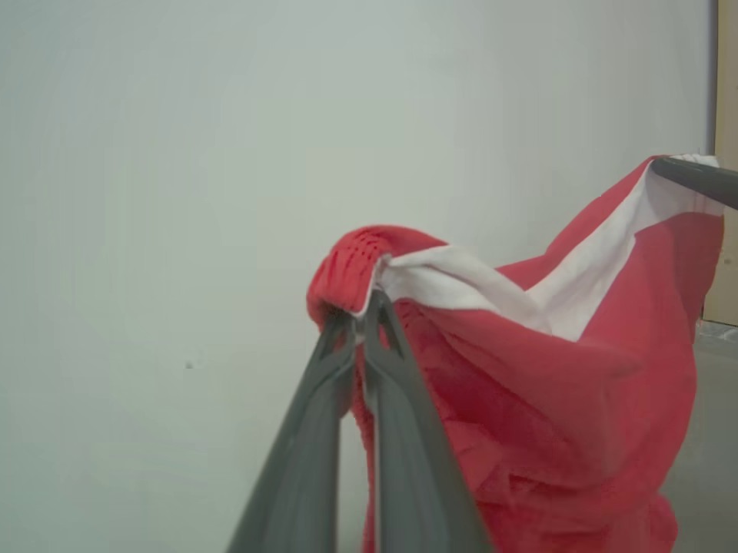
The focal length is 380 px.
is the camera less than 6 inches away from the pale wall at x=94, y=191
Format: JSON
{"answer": false}
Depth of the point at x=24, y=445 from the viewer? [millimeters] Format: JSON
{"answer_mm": 301}
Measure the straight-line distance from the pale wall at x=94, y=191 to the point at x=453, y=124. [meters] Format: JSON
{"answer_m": 0.469}
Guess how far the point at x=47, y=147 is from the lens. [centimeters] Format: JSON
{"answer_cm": 29.5}
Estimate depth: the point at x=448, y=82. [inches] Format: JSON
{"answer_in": 22.5}
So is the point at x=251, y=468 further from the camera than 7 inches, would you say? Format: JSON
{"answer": true}
